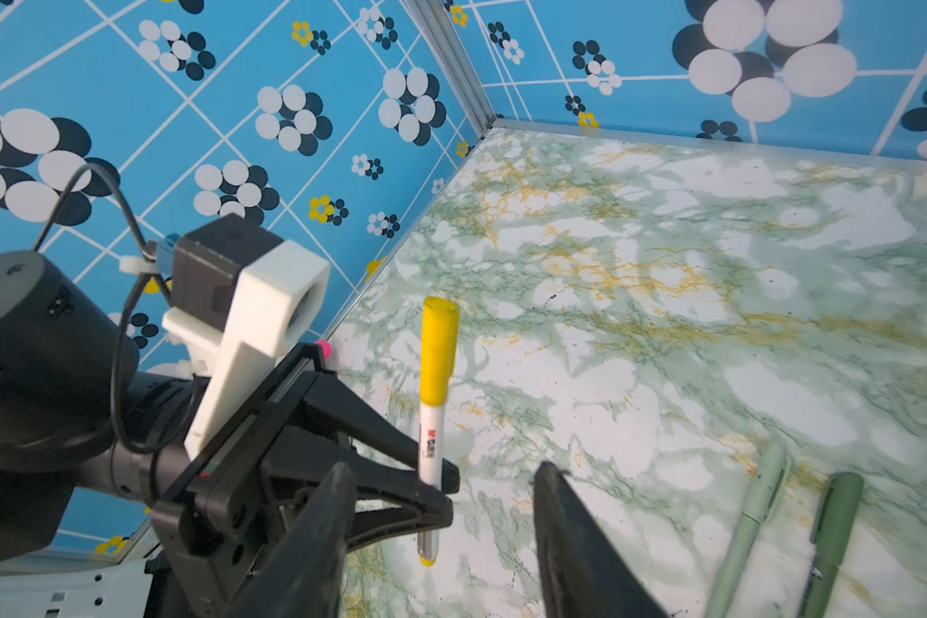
Q: If a function returns true when its first argument is farther from the camera, does `check(the white-yellow pen located at (x=441, y=313), the dark green pen located at (x=840, y=504))` return true?
A: no
Q: If the photo is rotated 90 degrees clockwise, which ends up farther left: the dark green pen located at (x=840, y=504) or the white-yellow pen located at (x=441, y=313)?
A: the dark green pen
Q: If the robot turns its camera a little to the left, does the dark green pen located at (x=840, y=504) move toward the middle of the view?
A: no
Q: If the arm on the image's left takes whichever of the two is further left, which does it take, the dark green pen located at (x=840, y=504) or the white-yellow pen located at (x=441, y=313)?
A: the white-yellow pen
